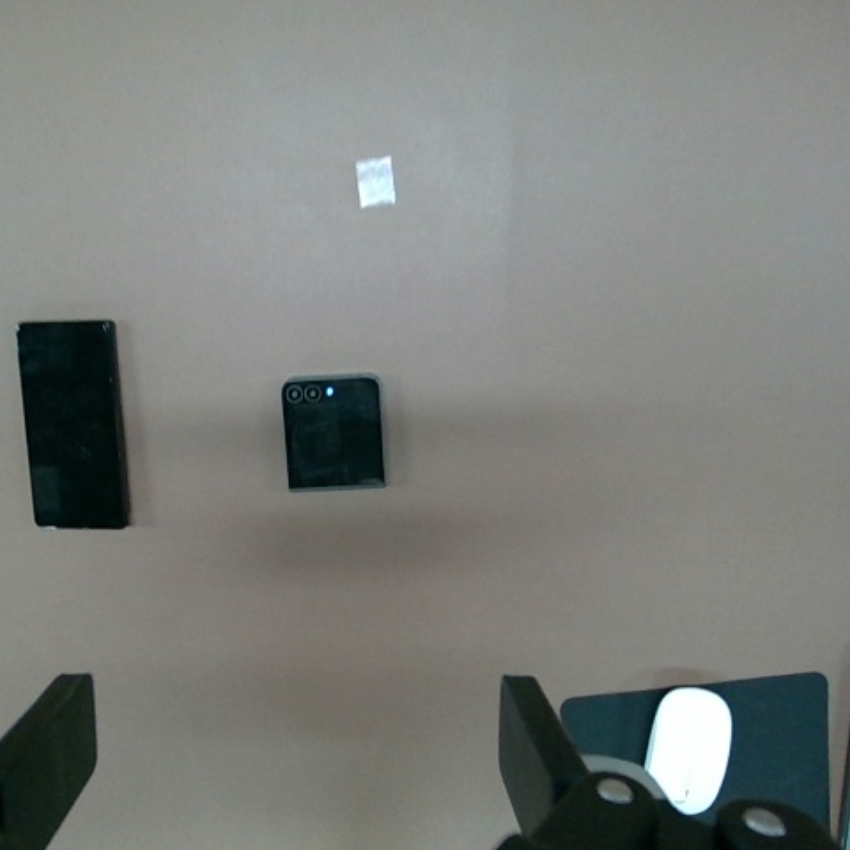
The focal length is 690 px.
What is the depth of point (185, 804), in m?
0.575
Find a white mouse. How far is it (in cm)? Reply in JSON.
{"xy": [689, 749], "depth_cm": 52.1}
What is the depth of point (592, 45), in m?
0.442
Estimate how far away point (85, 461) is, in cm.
51.0
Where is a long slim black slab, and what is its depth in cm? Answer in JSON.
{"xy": [77, 425], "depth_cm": 50.5}
